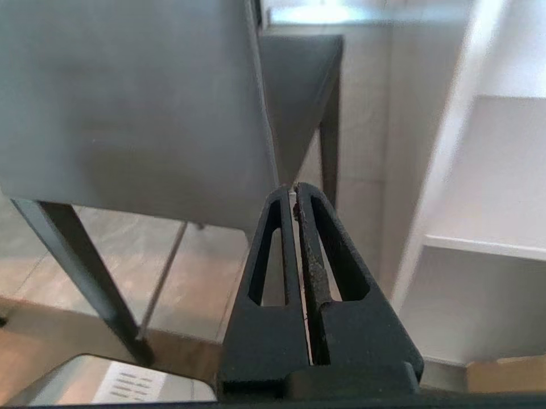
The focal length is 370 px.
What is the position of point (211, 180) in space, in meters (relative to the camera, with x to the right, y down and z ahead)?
(-0.058, -0.022, 0.348)

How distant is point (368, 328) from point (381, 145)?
1236mm

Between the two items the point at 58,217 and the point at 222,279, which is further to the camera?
the point at 222,279

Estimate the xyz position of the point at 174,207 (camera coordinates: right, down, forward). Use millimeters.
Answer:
(-107, 4, 393)

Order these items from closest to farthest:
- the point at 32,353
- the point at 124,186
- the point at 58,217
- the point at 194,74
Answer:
the point at 194,74
the point at 124,186
the point at 58,217
the point at 32,353

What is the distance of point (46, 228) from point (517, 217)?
2.022ft

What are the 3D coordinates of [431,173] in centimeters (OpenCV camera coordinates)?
(17.6, -3.4, 40.6)

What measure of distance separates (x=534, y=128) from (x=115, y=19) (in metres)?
0.56

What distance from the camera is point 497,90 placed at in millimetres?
592

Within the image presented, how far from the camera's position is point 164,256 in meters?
1.02

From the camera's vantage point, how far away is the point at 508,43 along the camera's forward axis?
0.54 m

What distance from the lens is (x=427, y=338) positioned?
26.73 inches

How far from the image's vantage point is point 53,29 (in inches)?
10.61

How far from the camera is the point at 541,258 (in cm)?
41.3

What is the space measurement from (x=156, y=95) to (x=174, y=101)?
0.050 feet

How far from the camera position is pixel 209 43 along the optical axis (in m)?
0.25

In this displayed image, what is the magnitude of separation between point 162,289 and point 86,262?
387 mm

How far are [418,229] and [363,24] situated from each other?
1716mm

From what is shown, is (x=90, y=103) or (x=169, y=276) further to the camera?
(x=169, y=276)

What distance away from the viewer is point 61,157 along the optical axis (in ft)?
1.24

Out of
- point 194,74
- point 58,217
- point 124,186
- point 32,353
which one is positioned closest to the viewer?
point 194,74

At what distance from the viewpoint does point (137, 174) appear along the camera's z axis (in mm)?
367
